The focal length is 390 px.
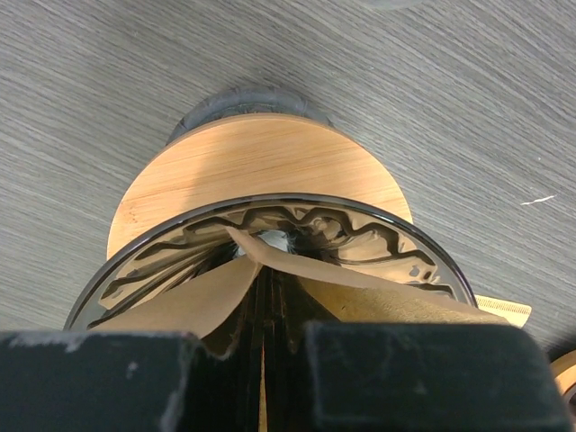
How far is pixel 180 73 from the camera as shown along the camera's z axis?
0.710 feet

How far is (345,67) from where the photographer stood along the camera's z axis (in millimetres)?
226

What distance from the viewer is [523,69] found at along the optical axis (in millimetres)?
240

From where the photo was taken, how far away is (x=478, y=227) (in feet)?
0.928

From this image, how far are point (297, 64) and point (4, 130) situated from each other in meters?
0.173

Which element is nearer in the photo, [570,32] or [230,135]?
[230,135]

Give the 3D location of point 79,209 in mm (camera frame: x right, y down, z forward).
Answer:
(-133, -4, 241)

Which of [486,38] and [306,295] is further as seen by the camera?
[486,38]

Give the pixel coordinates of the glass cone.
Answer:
[164, 247]

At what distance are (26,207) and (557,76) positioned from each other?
340 mm

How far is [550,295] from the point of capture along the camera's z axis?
0.318 meters

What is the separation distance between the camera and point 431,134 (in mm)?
249

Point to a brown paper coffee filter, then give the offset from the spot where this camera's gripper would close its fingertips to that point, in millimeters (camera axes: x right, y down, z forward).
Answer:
[191, 301], offset (-11, -1, -70)

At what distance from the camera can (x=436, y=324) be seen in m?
0.035

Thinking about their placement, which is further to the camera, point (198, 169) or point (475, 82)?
point (475, 82)

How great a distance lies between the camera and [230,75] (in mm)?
220

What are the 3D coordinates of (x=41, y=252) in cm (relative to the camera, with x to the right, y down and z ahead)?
(-16.3, 2.4, 25.0)

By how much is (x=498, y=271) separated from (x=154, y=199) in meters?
0.271

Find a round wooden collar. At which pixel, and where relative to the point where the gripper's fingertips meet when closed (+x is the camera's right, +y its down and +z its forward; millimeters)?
[253,166], offset (-3, -36, -16)

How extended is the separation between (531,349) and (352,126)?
0.219 metres
